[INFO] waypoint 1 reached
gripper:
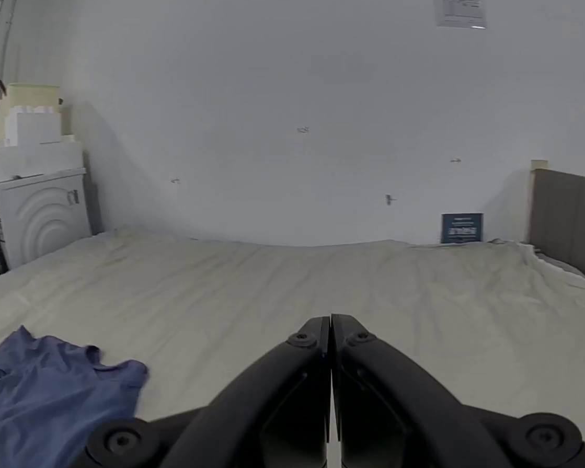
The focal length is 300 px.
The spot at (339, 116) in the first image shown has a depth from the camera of 1078 mm.
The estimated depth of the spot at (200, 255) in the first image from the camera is 1115 mm.
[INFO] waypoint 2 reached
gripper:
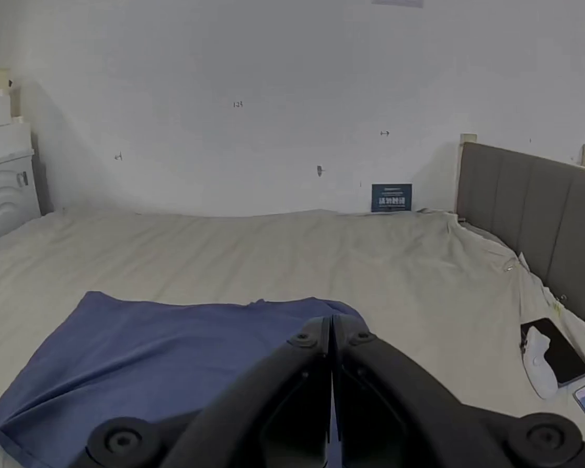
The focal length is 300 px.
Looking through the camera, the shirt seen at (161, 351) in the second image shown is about 500 mm away.
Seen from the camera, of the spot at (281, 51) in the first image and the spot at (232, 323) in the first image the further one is the spot at (281, 51) in the first image.
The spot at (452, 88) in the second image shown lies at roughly 1004 mm from the camera.
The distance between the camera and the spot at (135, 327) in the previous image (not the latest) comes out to 636 mm.
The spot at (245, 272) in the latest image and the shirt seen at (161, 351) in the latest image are 323 mm apart.
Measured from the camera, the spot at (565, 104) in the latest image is 924 mm away.
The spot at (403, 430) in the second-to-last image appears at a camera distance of 58 mm.
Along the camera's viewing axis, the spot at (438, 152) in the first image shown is 1017 mm out.
